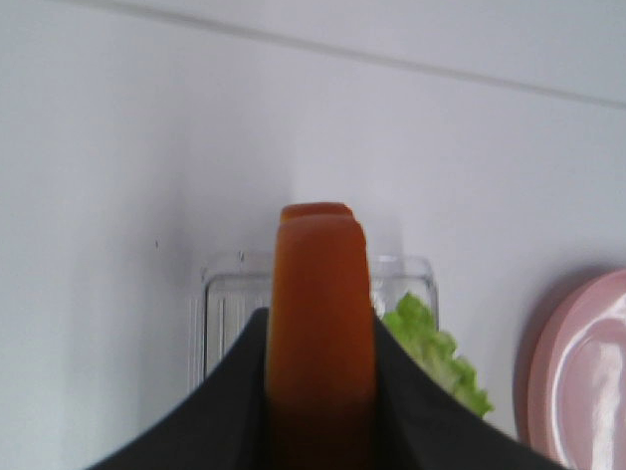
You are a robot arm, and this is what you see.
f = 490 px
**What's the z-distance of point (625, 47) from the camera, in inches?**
~17.4 in

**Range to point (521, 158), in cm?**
~38.8 cm

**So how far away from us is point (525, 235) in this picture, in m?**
~0.381 m

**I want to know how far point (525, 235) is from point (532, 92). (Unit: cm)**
~12.0 cm

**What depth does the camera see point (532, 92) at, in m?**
~0.401 m

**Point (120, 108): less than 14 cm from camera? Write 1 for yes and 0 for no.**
0

